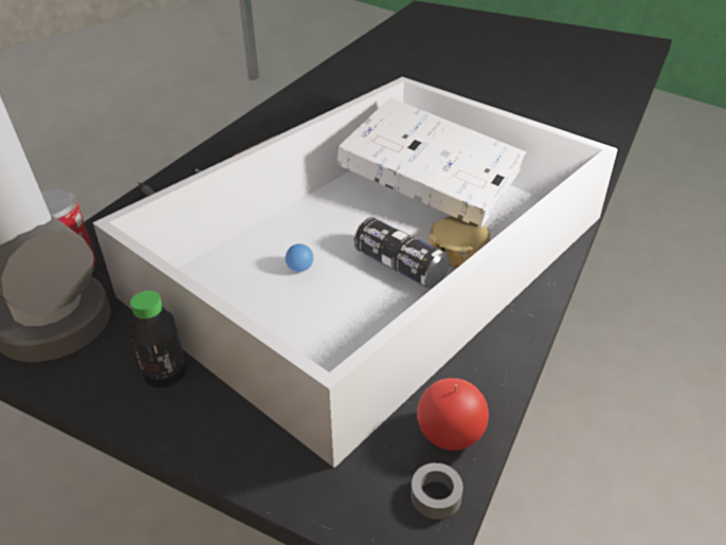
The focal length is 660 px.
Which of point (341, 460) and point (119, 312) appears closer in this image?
point (341, 460)

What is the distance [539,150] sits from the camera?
40.11 inches

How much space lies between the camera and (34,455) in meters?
1.561

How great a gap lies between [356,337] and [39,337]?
1.215ft

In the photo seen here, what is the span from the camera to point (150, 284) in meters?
0.773

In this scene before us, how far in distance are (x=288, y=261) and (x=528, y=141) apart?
429 millimetres

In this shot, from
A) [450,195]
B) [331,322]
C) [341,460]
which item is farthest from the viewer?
[450,195]

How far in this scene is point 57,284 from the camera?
0.753m

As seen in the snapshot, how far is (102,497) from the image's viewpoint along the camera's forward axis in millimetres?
1473

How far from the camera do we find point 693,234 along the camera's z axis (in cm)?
223.0

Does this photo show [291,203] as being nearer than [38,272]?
No

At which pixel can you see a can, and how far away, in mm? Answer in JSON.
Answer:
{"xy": [458, 239], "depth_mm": 913}

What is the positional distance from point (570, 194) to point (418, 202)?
0.259 meters

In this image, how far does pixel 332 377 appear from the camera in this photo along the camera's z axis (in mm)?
609

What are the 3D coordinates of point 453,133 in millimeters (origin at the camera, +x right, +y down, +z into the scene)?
(142, -217, 1024)

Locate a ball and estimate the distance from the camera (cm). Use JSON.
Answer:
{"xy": [298, 257], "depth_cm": 88.8}

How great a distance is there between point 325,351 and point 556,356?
1159mm

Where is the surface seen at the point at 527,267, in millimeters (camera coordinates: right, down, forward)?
(218, -7, 864)

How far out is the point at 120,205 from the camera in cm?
105.4
